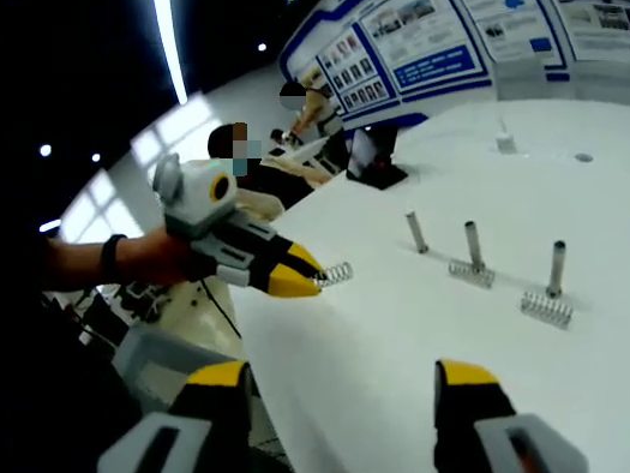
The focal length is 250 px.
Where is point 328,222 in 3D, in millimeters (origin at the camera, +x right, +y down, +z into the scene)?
(27, -29, 529)

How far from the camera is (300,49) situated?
3167 millimetres

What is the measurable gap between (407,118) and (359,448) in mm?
3118

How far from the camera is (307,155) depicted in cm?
203.0

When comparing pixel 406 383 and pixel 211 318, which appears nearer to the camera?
pixel 406 383

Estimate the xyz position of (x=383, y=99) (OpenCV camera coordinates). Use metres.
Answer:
(0.796, -1.709, 2.700)

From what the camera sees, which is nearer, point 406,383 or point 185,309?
point 406,383

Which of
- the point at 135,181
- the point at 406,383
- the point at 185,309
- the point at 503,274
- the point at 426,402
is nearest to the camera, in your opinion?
the point at 426,402

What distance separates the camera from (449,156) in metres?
0.495

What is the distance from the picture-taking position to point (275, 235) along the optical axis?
263 mm

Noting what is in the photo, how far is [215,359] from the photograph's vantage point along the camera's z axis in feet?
0.892

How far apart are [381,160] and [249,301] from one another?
39.9 cm

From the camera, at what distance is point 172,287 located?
372.4 cm

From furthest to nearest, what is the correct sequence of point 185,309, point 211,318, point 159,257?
point 185,309 > point 211,318 > point 159,257

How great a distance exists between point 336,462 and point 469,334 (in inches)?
6.16

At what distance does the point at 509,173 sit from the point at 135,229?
4.809 metres

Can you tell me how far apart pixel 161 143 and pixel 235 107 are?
144.4 centimetres

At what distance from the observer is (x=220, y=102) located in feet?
12.388

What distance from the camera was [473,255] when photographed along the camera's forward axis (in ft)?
0.707

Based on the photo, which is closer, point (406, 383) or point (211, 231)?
point (406, 383)

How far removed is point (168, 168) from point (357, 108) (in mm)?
3569

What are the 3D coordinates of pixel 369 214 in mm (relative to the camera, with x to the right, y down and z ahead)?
(101, -42, 464)

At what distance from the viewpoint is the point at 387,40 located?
198.3cm
